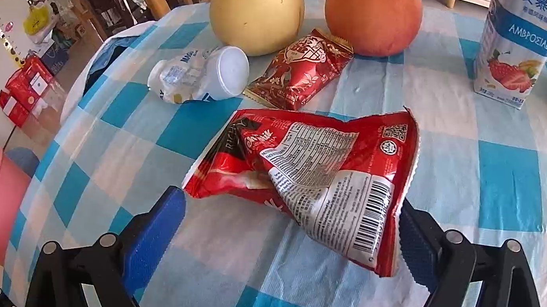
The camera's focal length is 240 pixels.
Vertical direction in the photo, the white bottle near x=200, y=76 to the crumpled red snack wrapper near x=310, y=171: down.
With respect to the white bottle near x=200, y=76, the small red packet near x=300, y=74 is positioned to the right in the frame.
To reach the red apple near x=373, y=11, the white bottle near x=200, y=76 would have to move horizontally in the image, toward the right.
If the robot picked up the white bottle near x=200, y=76, it would carry it to the crumpled red snack wrapper near x=310, y=171 by moving it to the right in the frame.
The move from the red apple near x=373, y=11 to the yellow pear near x=257, y=9 in camera left/right, up/down and forward/back is 77 mm left, 8 mm up and 20 mm forward.
